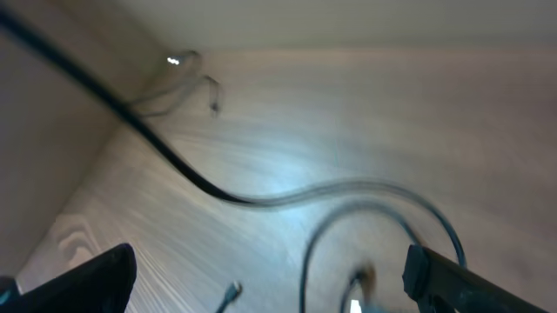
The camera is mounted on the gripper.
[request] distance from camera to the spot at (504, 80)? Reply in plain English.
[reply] Its depth is about 0.353 m.
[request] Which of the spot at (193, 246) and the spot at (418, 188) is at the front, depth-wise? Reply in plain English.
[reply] The closer one is the spot at (418, 188).
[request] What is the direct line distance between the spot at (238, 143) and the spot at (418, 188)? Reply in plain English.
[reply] It's about 0.329 m.
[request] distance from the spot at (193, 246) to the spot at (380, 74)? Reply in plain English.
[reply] Somewhere around 0.428 m.
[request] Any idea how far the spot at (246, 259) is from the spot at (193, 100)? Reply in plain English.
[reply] They're about 0.446 m apart.
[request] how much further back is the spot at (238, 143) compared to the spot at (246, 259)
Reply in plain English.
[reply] That's about 0.128 m.
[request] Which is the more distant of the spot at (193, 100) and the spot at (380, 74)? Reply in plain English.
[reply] That would be the spot at (193, 100).
